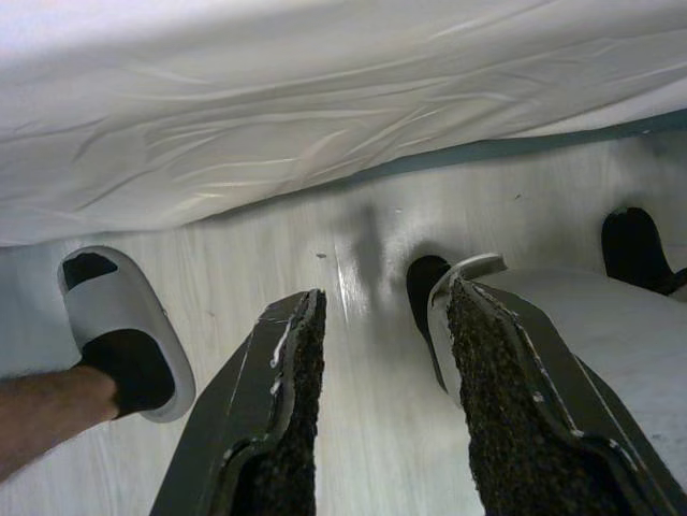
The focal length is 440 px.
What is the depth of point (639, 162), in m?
0.58
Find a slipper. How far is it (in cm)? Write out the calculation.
Location: (125, 338)
Endpoints: (80, 250), (164, 422)
Apparent size = √((164 − 80)² + (422 − 250)²) = 191 px
True size ≈ 24.8 cm
Distance = focal length × true size / apparent size = 440 × 24.8 / 191 = 57.1 cm
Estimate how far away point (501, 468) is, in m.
0.08
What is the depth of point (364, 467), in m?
0.62
